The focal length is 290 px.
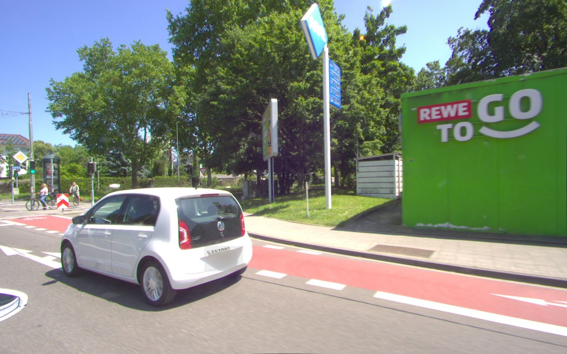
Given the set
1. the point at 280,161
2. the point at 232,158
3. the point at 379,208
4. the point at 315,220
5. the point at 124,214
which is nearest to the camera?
the point at 124,214

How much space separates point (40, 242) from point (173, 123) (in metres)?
38.3

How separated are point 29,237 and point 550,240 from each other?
13.9 m

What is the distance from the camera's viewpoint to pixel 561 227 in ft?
21.9

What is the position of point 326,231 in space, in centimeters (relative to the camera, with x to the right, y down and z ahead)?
(128, 140, 862)

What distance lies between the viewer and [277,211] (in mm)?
12781

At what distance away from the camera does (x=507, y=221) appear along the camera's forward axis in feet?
23.7

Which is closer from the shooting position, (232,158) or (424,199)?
(424,199)

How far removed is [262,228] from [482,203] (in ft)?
20.4

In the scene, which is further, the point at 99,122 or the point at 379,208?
the point at 99,122

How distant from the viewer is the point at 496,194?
7.34m

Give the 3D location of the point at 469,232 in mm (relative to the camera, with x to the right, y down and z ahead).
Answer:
(4880, 1252, 7617)

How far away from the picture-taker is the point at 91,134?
3537 centimetres

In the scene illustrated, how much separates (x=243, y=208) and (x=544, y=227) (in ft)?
23.6

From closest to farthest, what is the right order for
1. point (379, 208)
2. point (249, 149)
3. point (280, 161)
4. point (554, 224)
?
point (554, 224)
point (379, 208)
point (249, 149)
point (280, 161)

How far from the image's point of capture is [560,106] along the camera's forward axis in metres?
6.65

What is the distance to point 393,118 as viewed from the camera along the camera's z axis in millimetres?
24563

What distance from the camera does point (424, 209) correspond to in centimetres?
822

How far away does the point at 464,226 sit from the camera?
769cm

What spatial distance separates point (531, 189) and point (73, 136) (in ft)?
153

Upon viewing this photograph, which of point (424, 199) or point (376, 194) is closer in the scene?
point (424, 199)

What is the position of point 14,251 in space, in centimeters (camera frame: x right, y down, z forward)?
(-646, 158, 695)

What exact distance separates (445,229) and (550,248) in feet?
7.20
